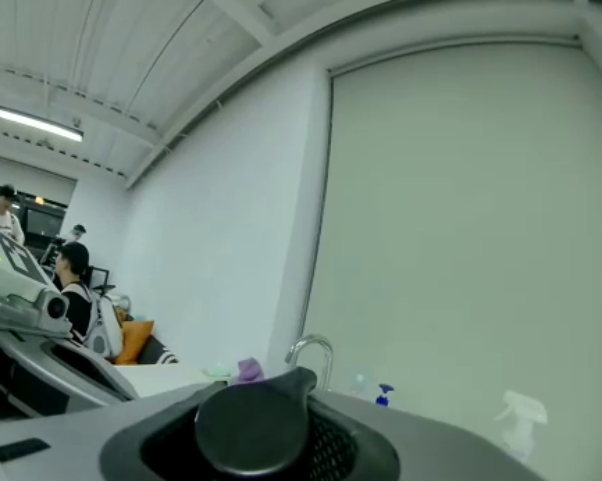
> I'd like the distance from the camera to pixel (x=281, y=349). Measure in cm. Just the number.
73.8
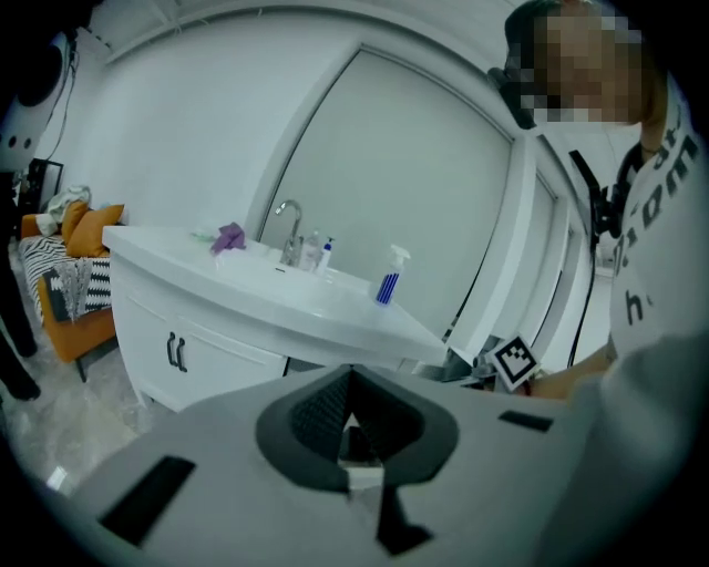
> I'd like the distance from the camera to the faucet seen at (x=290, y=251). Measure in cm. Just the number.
67.8
